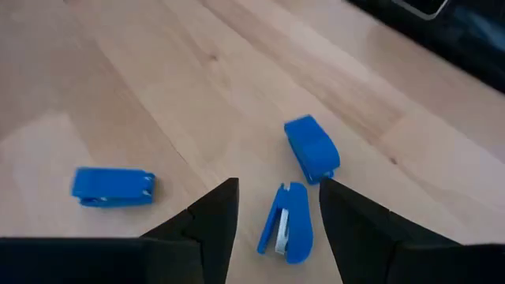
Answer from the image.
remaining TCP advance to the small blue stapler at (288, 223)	1.1cm
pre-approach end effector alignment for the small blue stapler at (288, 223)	right 0.7cm and down 2.6cm
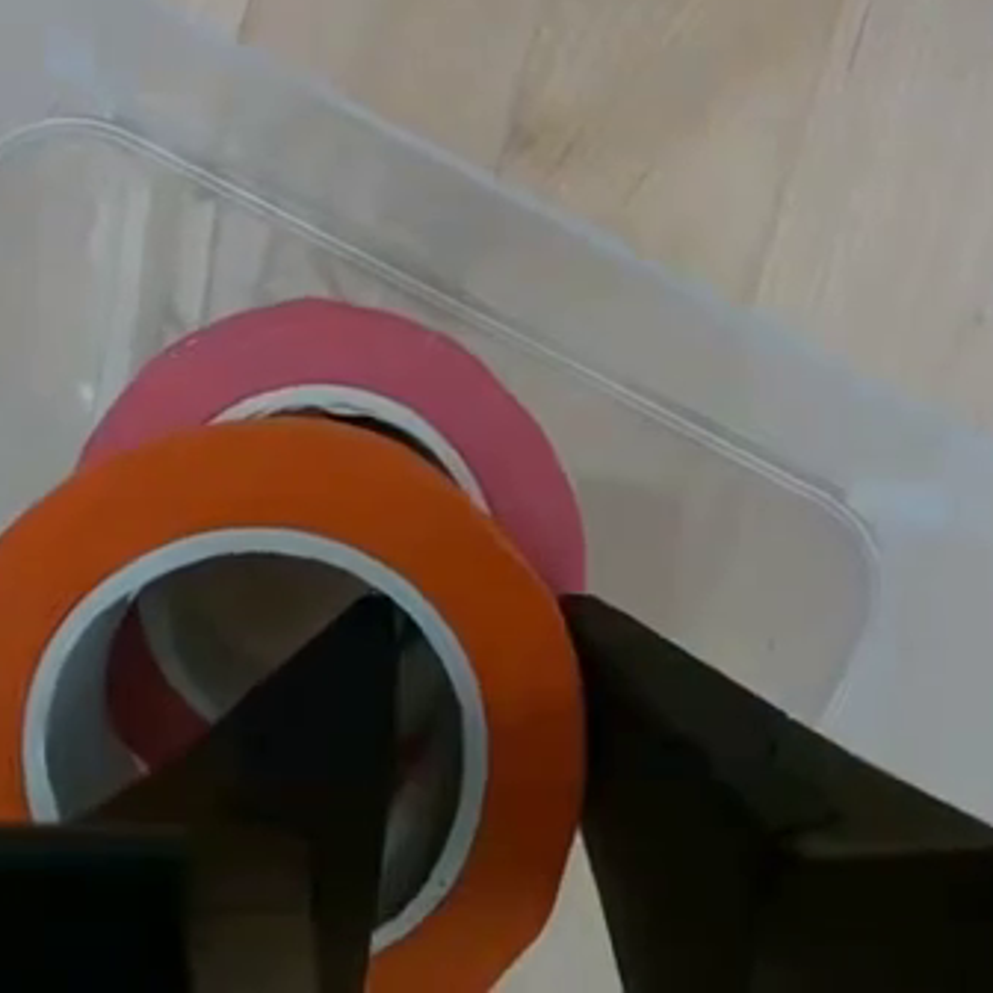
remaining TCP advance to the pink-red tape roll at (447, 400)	0.9cm
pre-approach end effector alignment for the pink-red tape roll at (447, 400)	left 0.3cm and up 2.6cm
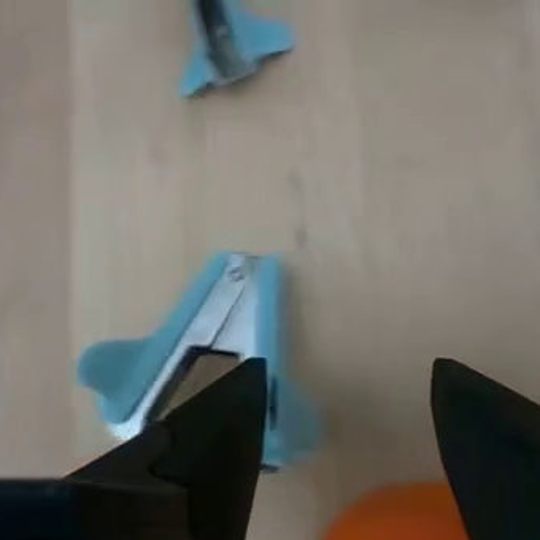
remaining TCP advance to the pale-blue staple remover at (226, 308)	2.3cm
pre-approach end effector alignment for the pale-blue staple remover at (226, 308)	left 2.9cm and up 0.7cm
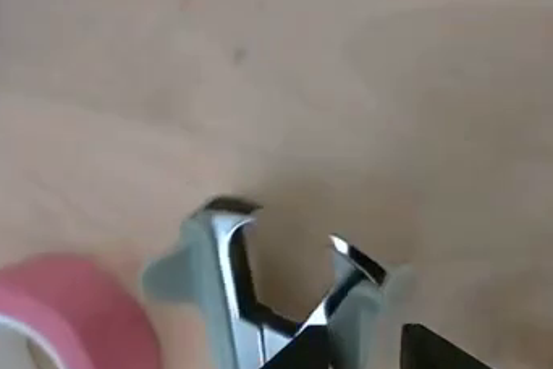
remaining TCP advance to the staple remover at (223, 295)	2.4cm
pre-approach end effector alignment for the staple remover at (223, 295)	left 3.3cm and up 0.1cm
